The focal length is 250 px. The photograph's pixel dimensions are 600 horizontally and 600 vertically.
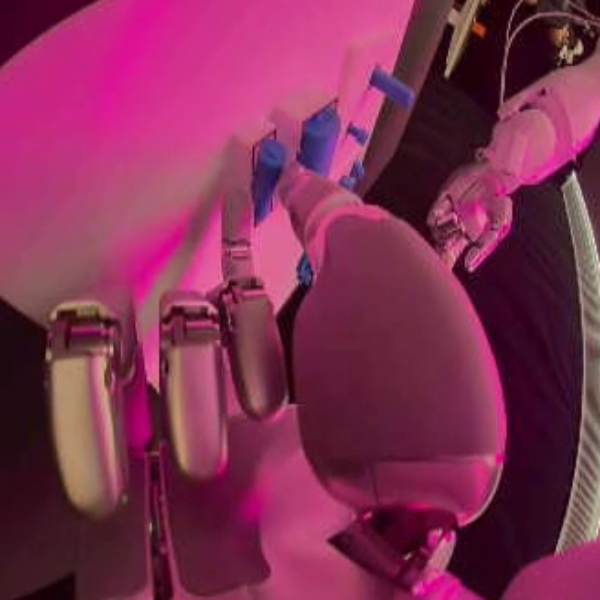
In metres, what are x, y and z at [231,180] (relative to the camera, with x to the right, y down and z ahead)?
(-0.039, -0.055, 0.130)

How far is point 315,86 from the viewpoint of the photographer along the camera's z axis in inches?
5.57

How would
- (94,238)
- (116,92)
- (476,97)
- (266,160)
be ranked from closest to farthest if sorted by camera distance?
1. (116,92)
2. (94,238)
3. (266,160)
4. (476,97)

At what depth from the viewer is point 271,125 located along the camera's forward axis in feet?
0.382

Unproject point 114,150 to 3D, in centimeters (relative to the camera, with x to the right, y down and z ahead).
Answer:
(-6.6, -4.1, 6.4)

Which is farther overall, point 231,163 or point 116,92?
point 231,163

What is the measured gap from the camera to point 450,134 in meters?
1.274

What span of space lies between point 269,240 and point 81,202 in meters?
0.170

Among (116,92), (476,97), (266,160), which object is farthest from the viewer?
(476,97)

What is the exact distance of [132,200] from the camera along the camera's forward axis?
8.2 centimetres

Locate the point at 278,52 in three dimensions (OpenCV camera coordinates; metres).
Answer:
(-0.009, -0.102, 0.099)

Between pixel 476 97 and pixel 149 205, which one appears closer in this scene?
pixel 149 205

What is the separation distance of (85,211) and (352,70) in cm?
19.5

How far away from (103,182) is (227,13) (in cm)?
7.2

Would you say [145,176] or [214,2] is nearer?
[214,2]

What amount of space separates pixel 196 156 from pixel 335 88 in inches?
5.13

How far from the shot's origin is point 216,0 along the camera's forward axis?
5.9 cm

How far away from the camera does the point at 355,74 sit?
0.166 metres

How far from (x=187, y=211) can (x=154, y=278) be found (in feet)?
0.116

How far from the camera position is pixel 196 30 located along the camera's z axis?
0.202 feet

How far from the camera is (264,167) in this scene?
4.50 inches

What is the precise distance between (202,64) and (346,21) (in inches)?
4.69

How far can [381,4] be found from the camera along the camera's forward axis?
140 millimetres
